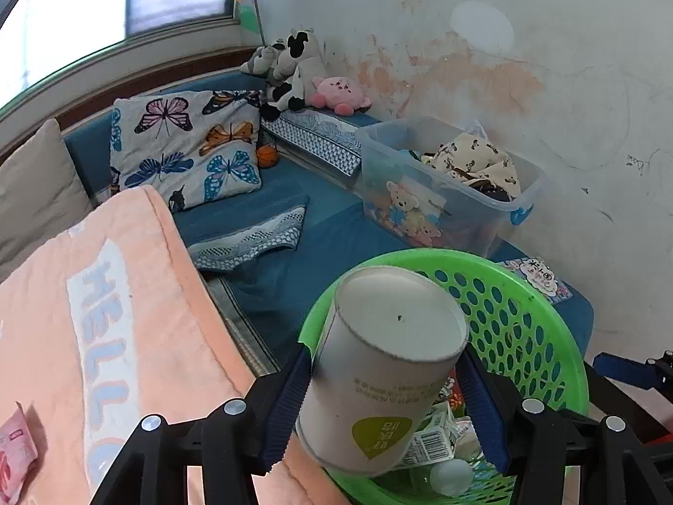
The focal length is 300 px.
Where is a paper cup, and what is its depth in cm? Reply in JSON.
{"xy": [394, 336], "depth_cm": 9.9}
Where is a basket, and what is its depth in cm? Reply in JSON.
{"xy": [522, 340], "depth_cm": 31.3}
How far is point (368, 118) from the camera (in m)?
0.950
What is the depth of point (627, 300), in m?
0.646
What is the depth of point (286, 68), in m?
0.910
